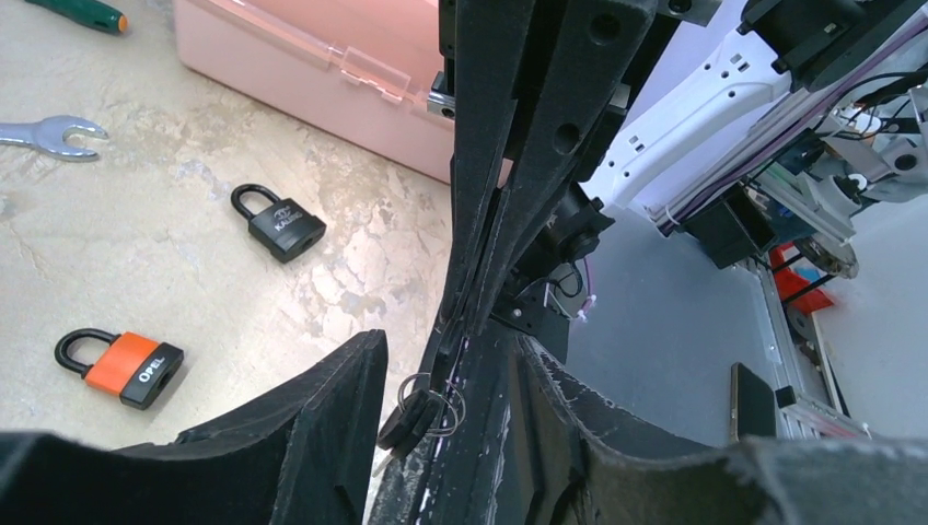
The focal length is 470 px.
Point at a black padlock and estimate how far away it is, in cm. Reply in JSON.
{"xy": [279, 224], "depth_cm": 43.9}
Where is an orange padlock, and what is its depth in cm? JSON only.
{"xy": [120, 366], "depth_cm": 32.2}
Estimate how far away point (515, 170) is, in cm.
14.8
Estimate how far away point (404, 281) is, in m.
0.507
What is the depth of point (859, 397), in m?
2.148
